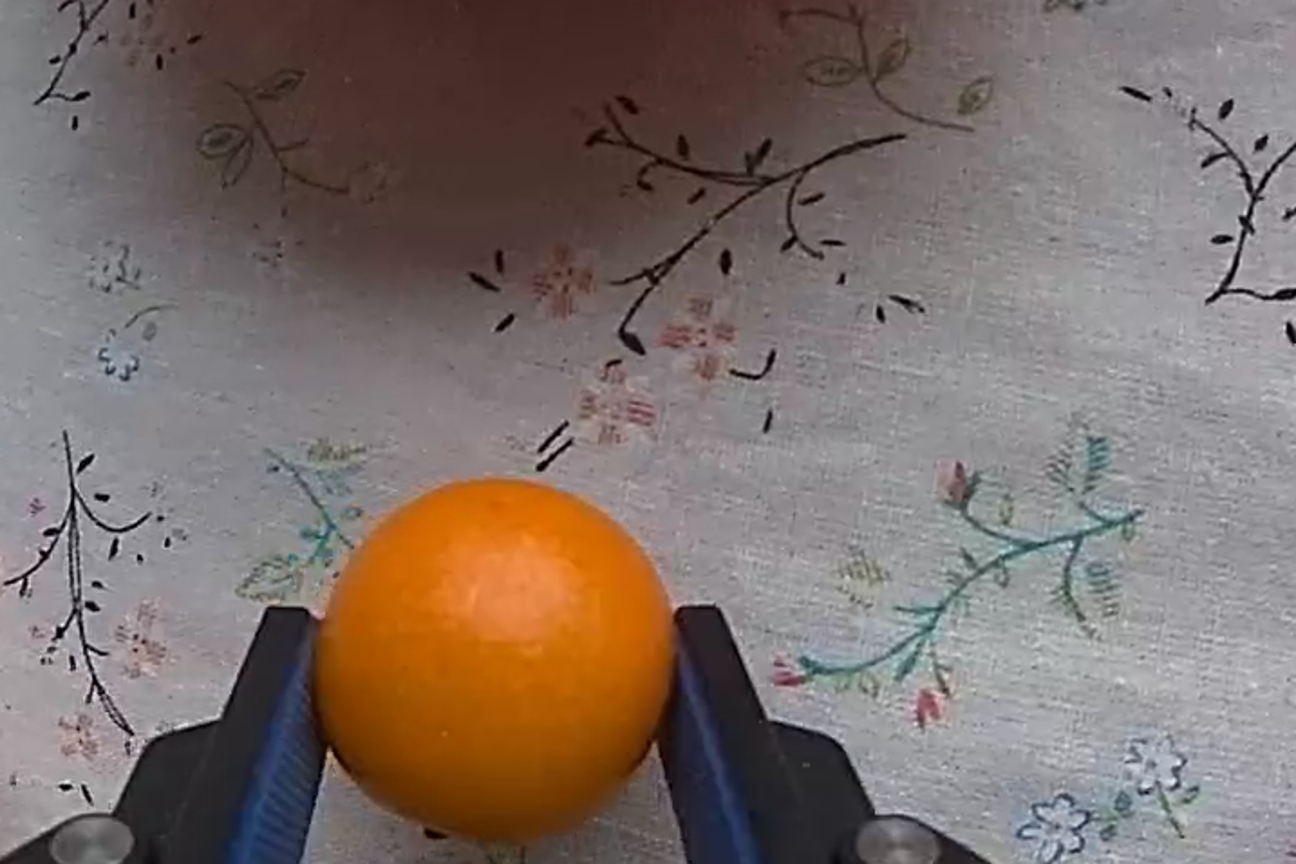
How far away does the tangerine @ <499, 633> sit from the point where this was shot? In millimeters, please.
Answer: 101 mm.
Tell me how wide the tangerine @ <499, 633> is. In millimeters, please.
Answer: 35 mm.
